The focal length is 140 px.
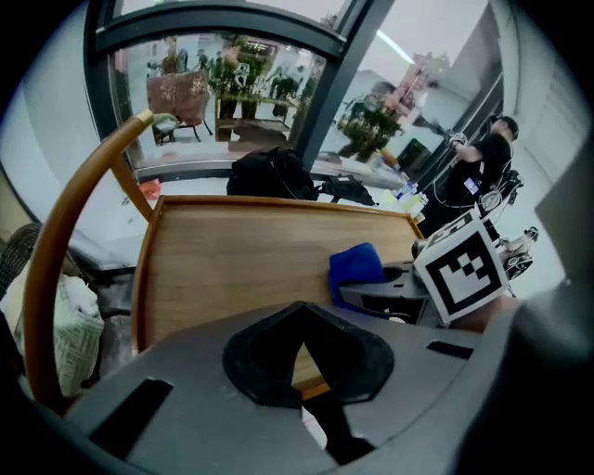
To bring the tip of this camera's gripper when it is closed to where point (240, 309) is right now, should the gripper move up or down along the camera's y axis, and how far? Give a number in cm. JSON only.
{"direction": "down", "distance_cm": 3.8}

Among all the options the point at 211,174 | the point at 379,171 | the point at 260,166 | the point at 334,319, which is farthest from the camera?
the point at 379,171

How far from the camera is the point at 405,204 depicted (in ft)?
3.510

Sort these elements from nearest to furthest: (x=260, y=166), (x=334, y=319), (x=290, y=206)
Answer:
1. (x=334, y=319)
2. (x=290, y=206)
3. (x=260, y=166)

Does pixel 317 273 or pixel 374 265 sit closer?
pixel 374 265

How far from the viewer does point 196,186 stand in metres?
0.527

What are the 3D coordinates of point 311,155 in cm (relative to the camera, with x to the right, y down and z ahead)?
(5.5, -38.6, 62.4)

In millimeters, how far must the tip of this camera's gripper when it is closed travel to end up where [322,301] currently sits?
94

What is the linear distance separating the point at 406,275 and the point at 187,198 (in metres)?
0.322

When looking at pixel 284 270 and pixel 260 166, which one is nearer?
pixel 284 270

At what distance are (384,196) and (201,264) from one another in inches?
49.73

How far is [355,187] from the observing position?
2.674 feet

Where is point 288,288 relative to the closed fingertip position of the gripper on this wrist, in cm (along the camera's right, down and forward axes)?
(-2.4, 2.0, 7.5)

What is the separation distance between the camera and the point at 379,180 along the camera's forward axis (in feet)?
3.546

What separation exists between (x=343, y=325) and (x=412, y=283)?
106 mm

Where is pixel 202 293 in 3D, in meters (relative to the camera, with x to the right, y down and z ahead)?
(-0.120, 0.073, 0.145)

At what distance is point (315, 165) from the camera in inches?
32.58

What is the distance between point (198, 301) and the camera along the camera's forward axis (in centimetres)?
13.8

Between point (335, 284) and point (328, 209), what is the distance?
0.501 ft

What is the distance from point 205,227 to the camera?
7.24 inches

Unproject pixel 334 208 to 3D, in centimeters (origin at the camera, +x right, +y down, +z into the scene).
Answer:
(7.1, -5.5, 28.0)

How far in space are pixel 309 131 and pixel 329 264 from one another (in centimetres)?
60.3

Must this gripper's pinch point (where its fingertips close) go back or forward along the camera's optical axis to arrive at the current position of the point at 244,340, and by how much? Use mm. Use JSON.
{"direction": "back", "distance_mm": 55}

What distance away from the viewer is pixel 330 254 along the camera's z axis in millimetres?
234

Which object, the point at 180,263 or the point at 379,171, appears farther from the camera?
the point at 379,171

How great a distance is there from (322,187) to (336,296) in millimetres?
704

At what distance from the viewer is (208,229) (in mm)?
184
